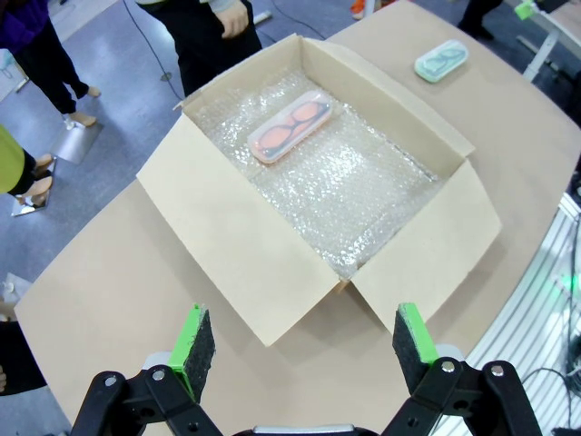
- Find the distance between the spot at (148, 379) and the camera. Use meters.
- 0.091 meters.
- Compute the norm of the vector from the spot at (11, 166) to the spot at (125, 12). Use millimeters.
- It comes to 1858 millimeters.
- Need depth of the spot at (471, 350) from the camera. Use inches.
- About 16.7 inches.
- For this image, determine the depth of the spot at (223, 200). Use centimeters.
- Around 43.6 centimeters.
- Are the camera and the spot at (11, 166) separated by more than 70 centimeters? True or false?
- true
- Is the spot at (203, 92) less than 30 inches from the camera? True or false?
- true
